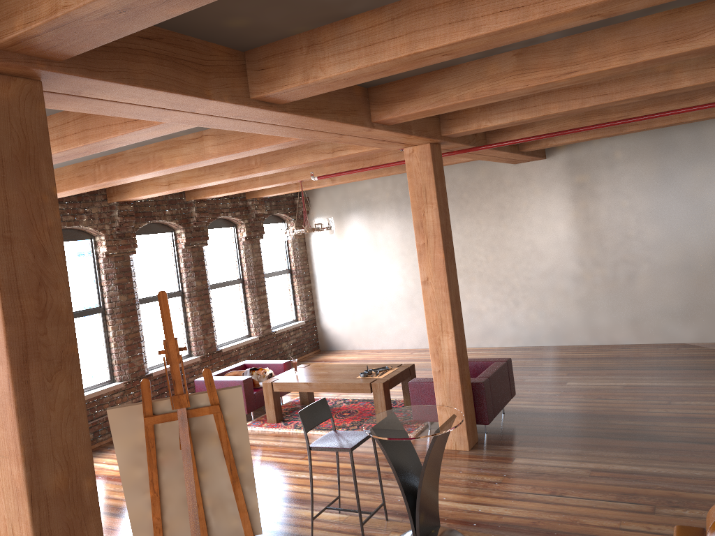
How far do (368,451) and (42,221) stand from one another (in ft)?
15.9

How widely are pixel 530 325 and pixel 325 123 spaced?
7.24m

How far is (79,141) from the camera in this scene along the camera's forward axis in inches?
165

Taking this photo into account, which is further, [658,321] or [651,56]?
[658,321]

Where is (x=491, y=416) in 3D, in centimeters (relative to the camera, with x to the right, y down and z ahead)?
(139, 185, 645)

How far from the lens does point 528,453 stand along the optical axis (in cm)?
588

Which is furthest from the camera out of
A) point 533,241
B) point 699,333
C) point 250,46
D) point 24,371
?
point 533,241

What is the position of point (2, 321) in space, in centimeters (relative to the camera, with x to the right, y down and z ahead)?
(-130, 30, 227)

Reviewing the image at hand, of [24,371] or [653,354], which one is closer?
[24,371]

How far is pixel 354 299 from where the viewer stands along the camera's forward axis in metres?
12.1

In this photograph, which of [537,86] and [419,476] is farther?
[419,476]

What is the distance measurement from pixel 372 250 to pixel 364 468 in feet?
20.0

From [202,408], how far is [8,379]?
1175 millimetres

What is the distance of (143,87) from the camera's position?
9.23 feet

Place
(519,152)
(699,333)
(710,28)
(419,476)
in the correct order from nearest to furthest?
1. (710,28)
2. (419,476)
3. (519,152)
4. (699,333)

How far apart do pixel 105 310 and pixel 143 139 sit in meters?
4.88

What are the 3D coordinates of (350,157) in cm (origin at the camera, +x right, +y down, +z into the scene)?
(-8, -90, 678)

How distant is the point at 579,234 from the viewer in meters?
9.95

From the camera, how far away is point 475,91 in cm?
434

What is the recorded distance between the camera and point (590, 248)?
32.4ft

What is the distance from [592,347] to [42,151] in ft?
29.9

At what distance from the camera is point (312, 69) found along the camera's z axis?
3.26 m

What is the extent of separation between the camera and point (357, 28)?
3.11 metres
